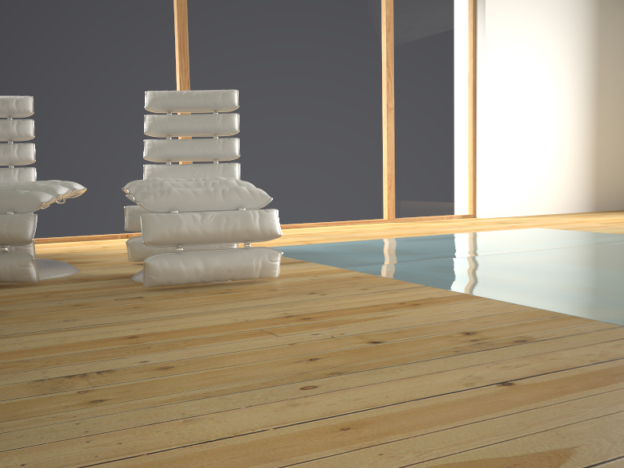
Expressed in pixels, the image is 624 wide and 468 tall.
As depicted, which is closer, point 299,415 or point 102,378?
point 299,415

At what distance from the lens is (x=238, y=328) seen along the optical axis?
204cm

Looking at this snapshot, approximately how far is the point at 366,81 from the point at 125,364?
4807mm

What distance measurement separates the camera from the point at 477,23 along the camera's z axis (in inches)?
259

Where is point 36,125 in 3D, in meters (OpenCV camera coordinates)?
(-1.89, -0.75, 4.81)

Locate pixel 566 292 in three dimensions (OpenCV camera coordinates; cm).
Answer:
(91, 21, 255)

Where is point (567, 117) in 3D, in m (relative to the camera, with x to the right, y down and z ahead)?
(2.55, -1.16, 7.09)

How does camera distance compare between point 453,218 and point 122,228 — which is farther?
point 453,218

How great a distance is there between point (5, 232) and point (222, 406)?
1884mm

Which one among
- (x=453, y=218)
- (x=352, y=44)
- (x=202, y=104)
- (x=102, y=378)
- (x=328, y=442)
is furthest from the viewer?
(x=453, y=218)

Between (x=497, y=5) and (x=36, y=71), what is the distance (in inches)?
162

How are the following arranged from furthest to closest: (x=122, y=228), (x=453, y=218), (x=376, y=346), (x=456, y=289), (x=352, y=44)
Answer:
(x=453, y=218)
(x=352, y=44)
(x=122, y=228)
(x=456, y=289)
(x=376, y=346)

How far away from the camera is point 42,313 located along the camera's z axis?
7.55 ft

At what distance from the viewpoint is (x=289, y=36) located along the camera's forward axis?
5703 mm

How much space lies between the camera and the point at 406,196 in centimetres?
638

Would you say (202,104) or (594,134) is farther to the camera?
(594,134)

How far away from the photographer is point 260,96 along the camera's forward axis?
5.61 m

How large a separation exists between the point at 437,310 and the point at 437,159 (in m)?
4.42

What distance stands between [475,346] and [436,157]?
192 inches

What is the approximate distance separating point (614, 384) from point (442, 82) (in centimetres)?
535

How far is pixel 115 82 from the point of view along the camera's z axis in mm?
5052

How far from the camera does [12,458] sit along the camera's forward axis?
1.11 m

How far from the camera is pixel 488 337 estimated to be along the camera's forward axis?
6.18 feet
